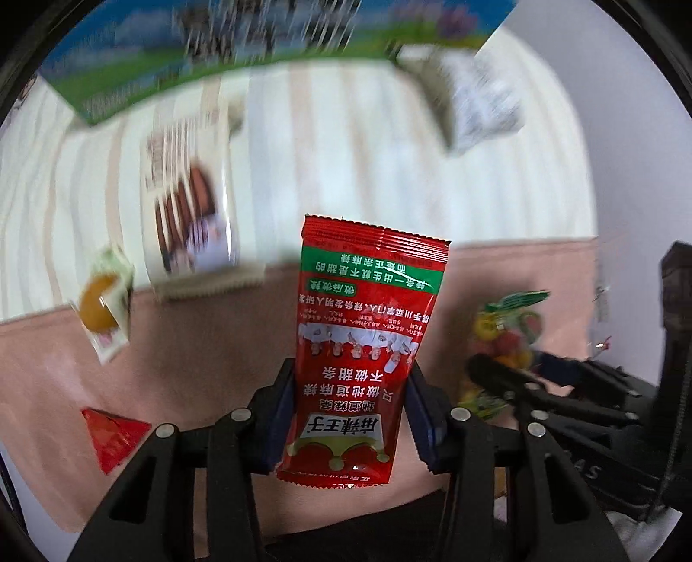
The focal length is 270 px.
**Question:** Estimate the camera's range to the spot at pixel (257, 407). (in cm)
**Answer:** 8.2 cm

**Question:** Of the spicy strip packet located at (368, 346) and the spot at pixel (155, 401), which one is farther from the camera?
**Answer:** the spot at pixel (155, 401)

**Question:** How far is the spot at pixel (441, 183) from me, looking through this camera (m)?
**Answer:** 0.162 m

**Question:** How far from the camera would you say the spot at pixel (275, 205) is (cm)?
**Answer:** 14.7 cm

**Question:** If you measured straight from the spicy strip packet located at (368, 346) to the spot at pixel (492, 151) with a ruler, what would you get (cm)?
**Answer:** 18.5 cm

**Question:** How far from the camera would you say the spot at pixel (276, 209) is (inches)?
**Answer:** 5.8 in

